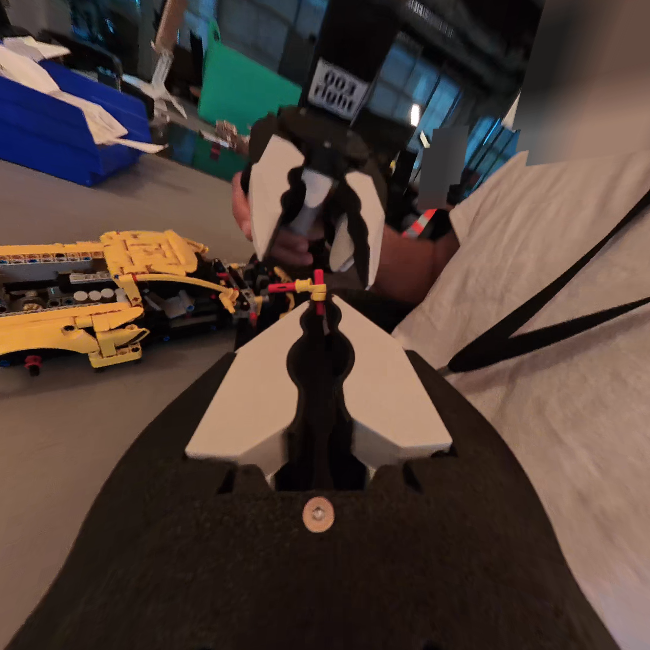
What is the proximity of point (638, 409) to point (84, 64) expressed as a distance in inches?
75.37

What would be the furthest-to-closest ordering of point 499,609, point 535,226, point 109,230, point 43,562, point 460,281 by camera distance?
point 109,230
point 460,281
point 535,226
point 43,562
point 499,609

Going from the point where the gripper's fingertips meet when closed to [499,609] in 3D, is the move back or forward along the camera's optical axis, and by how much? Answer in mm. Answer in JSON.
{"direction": "back", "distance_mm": 113}

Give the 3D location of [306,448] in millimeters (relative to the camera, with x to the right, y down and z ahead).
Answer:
(-14, 94, 207)

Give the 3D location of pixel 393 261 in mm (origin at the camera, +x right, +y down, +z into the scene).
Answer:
(94, -87, 377)

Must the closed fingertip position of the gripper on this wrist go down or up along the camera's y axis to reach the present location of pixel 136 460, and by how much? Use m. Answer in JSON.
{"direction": "down", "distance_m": 0.045}

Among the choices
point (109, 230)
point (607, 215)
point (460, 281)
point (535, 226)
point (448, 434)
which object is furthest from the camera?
point (109, 230)

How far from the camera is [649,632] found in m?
0.126

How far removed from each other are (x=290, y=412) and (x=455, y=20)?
6.384 m

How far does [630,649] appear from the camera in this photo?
0.131m

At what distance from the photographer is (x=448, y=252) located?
38.9 centimetres

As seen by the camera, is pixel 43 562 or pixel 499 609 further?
pixel 43 562

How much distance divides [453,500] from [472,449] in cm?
1.4

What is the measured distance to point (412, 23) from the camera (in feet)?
14.471

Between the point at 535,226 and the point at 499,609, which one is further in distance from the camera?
the point at 535,226

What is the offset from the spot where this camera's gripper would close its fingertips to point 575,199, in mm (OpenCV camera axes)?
(209, -91, 75)

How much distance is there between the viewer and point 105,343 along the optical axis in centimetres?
19.1

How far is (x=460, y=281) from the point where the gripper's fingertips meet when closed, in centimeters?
21.7

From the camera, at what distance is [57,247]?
8.83 inches

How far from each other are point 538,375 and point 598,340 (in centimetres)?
4.2

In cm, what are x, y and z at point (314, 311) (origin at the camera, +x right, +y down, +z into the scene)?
(-0.5, -0.6, 12.6)

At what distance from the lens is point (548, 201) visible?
24.8cm

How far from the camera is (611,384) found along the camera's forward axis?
0.160m

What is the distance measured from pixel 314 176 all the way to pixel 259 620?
0.782 ft

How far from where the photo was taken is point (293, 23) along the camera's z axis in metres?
4.890

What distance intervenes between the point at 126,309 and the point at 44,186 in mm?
330

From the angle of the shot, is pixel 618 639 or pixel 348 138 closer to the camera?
pixel 618 639
